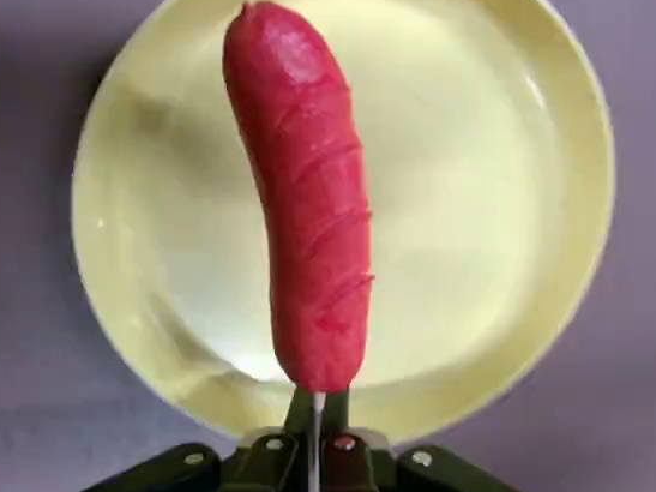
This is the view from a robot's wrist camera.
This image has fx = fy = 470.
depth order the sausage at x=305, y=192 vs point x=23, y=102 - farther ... point x=23, y=102
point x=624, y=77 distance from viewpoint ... 179 millimeters
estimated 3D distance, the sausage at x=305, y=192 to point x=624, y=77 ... 152 millimeters
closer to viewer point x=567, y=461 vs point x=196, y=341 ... point x=196, y=341
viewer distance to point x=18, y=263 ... 171 millimeters
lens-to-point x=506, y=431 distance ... 242 millimeters
